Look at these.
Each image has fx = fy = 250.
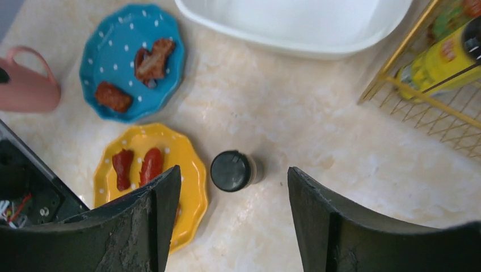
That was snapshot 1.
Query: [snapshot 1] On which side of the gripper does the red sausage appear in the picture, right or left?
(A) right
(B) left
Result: B
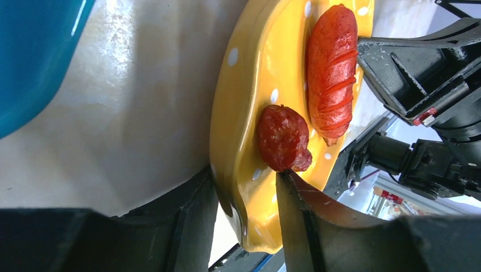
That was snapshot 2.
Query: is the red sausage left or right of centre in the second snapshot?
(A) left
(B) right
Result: B
